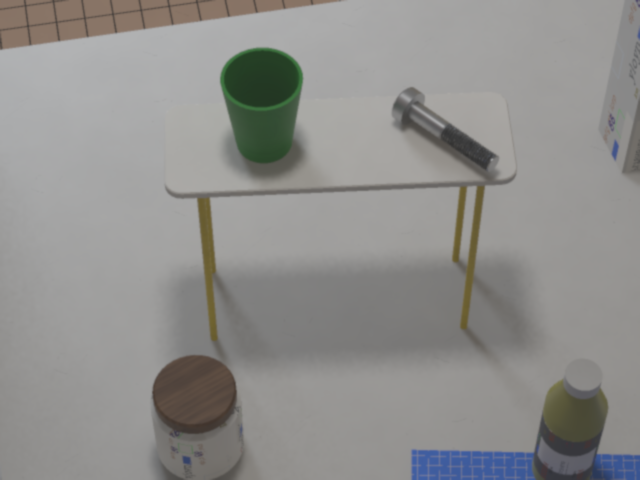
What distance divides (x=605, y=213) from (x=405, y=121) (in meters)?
0.328

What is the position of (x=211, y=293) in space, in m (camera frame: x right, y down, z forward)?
(-0.096, 0.047, 1.524)

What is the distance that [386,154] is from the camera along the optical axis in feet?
4.649

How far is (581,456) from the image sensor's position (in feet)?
4.725

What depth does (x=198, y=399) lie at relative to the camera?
144.0 cm

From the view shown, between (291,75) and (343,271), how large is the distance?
0.302 meters

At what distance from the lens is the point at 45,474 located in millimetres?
1507

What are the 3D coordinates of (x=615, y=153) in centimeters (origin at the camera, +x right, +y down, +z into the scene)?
(29.1, -8.5, 170.2)

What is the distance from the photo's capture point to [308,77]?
1.773m

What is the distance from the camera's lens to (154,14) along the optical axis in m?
2.768

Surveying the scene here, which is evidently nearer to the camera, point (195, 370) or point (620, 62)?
point (195, 370)

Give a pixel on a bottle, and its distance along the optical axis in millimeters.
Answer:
(571, 424), 1402 millimeters

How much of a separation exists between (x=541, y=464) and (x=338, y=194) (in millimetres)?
360

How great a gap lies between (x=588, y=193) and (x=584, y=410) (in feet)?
1.143

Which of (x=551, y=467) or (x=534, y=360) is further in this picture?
(x=534, y=360)

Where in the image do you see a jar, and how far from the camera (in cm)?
(197, 417), 143.0 cm

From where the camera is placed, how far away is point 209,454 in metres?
1.462

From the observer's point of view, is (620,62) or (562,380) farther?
(620,62)

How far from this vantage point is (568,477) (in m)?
1.468
